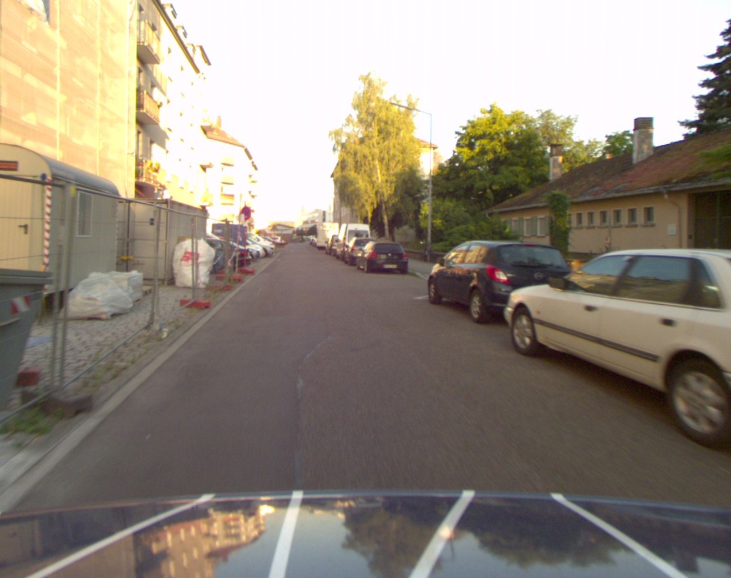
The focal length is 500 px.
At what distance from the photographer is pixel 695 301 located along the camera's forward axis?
4.41m

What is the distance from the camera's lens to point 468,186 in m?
48.4

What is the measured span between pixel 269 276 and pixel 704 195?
672 inches

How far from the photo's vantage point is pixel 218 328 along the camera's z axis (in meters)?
8.95

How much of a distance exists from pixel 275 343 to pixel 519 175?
39.6 m

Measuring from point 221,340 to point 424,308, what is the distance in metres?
5.13

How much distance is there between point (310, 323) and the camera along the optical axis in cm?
931

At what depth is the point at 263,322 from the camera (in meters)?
9.70

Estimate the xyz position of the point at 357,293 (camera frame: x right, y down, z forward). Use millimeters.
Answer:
(-330, 92, 14121)

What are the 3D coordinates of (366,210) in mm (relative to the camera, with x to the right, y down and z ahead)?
(-207, -8835, 56728)

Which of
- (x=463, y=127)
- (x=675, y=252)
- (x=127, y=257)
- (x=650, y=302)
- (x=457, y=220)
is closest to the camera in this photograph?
(x=650, y=302)

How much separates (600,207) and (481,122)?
20.8 meters

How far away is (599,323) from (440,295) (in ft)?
19.3

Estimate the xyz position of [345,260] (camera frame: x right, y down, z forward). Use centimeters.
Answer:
(-154, -192, 3281)

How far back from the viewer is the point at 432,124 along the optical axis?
91.6 feet

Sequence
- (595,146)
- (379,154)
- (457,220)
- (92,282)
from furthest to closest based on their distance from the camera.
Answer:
(595,146)
(379,154)
(457,220)
(92,282)

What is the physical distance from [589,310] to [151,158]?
94.2 feet

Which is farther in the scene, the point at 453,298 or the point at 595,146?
the point at 595,146

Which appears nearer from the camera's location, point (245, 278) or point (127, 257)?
point (127, 257)

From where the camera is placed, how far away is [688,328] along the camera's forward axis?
13.9 ft

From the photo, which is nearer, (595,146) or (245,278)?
(245,278)

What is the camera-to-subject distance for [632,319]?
189 inches

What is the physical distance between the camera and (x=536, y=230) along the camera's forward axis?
110 ft
